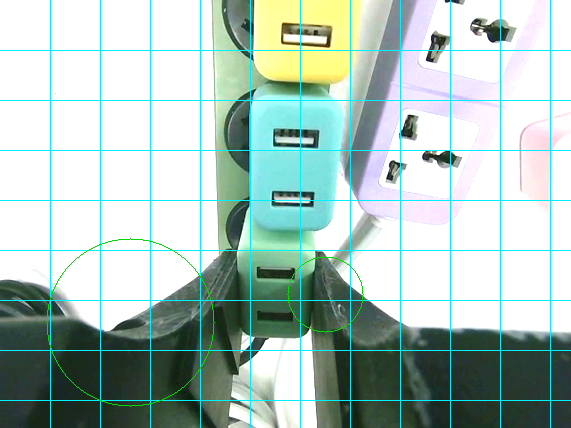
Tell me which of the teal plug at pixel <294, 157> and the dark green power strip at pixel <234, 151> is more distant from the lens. the dark green power strip
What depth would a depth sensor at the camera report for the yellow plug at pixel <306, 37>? 3 inches
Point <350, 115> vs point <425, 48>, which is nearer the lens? point <425, 48>
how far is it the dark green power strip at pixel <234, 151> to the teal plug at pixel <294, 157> 2 inches
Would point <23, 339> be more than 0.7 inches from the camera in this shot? yes
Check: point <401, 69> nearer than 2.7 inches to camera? no
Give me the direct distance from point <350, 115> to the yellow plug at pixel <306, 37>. 3 inches
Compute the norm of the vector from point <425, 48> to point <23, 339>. 5 inches
